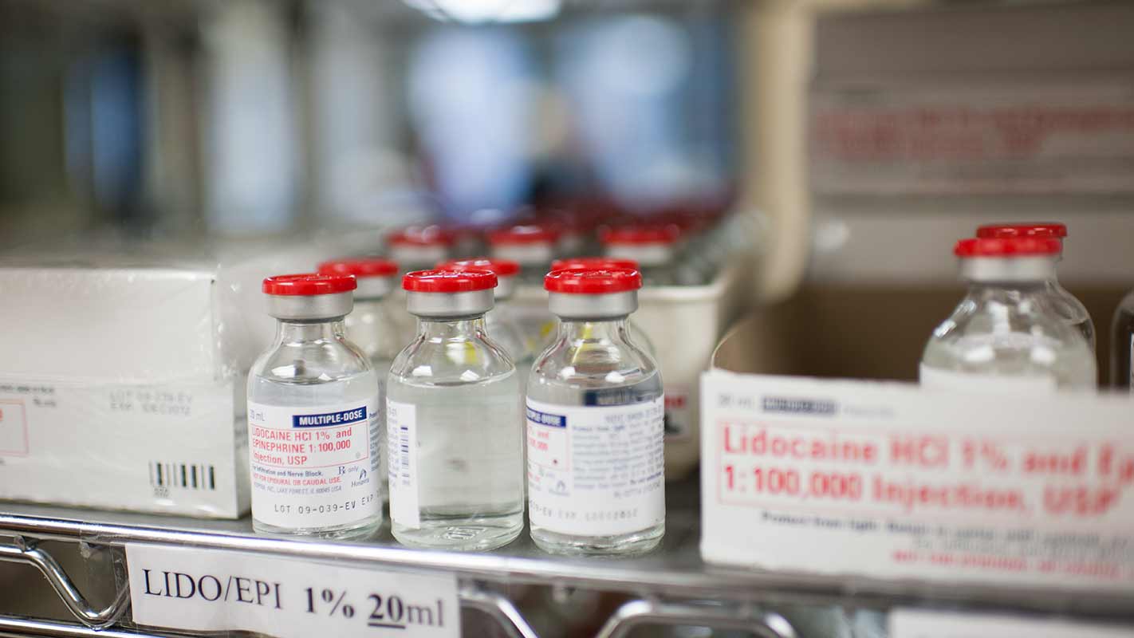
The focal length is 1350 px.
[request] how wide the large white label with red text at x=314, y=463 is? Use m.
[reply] About 0.028 metres.
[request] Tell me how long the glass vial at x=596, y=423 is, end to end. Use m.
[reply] About 0.060 metres.
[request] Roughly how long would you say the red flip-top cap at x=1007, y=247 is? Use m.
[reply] About 0.022 metres.
